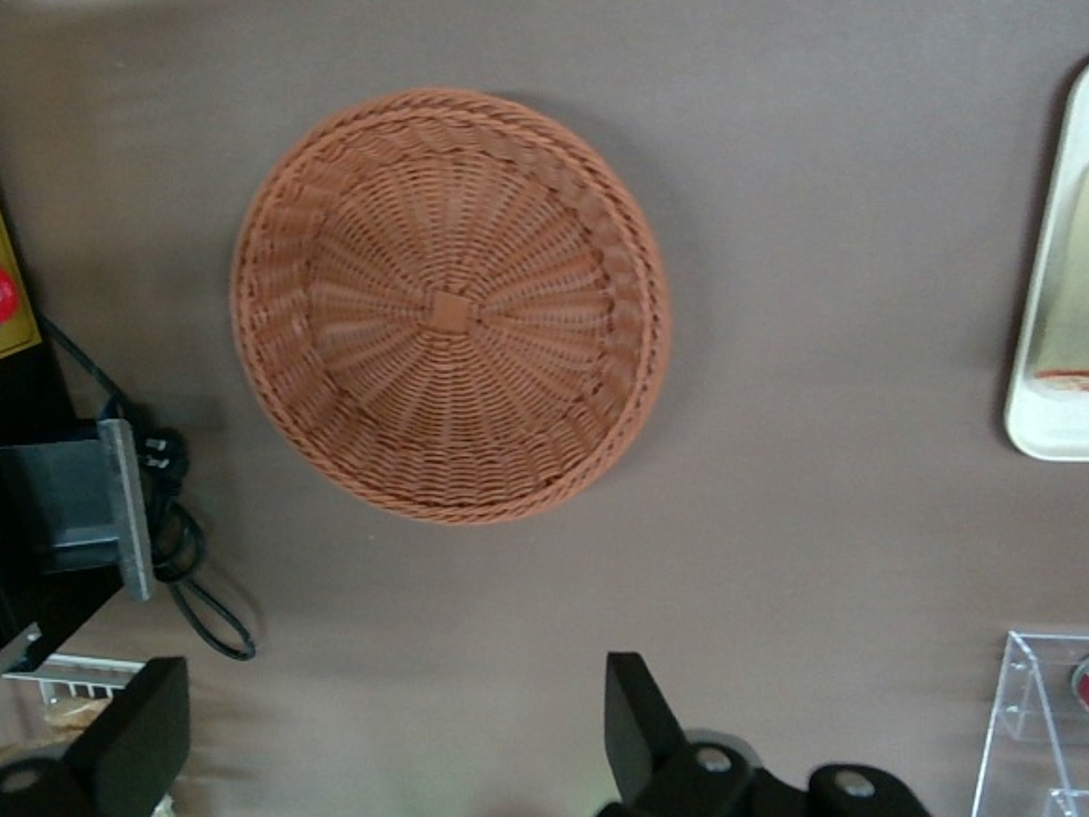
<question>the basket at pixel (451, 318) how wide
Answer in a sentence.</question>
<answer>The basket at pixel (451, 318) is approximately 289 millimeters in width.</answer>
<question>From where this photo was taken, how far away is the basket at pixel (451, 318)? Answer in a sentence.</question>
<answer>From the viewpoint of this photo, the basket at pixel (451, 318) is 514 millimeters away.</answer>
